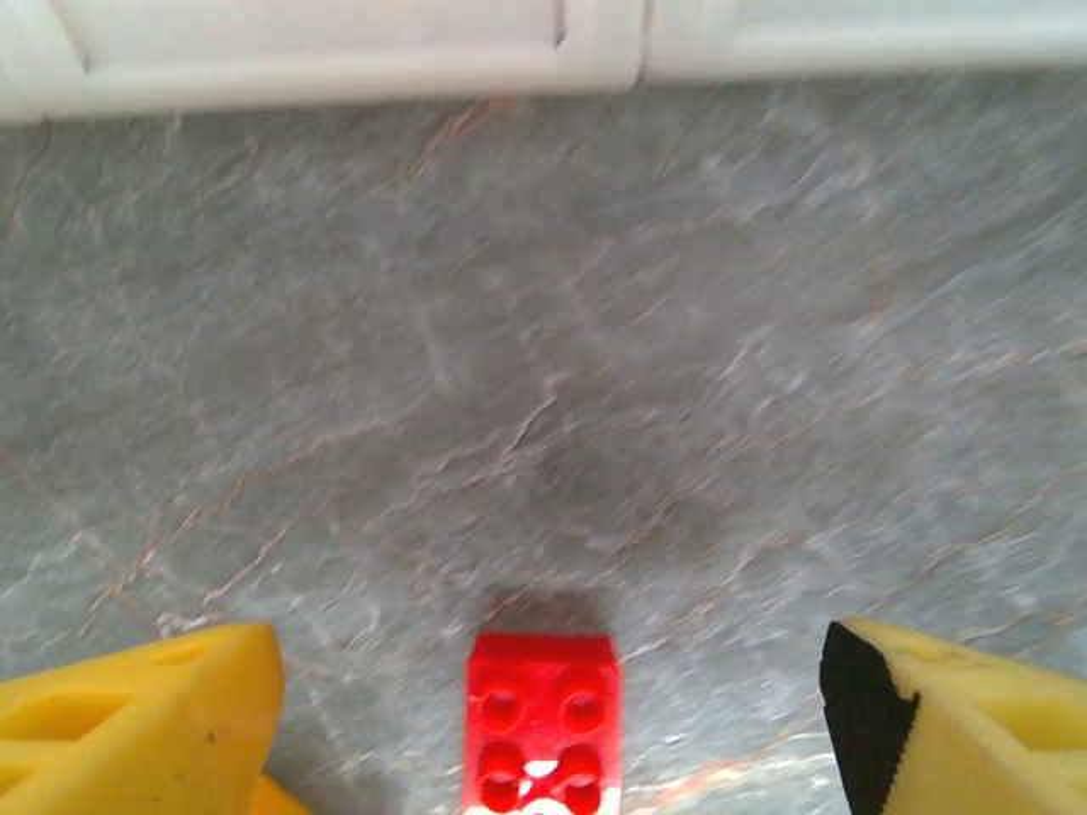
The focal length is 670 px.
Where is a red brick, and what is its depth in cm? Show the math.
Pixel: (542, 722)
Edge pixels: (466, 723), (620, 723)
Apparent span = 620 - 466 = 154 px
True span: about 3.1 cm
Depth = focal length * true span / apparent span = 670 * 3.1 / 154 = 13.5 cm
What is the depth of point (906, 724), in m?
0.072
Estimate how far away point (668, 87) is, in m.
0.158
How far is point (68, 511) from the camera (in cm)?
15.7
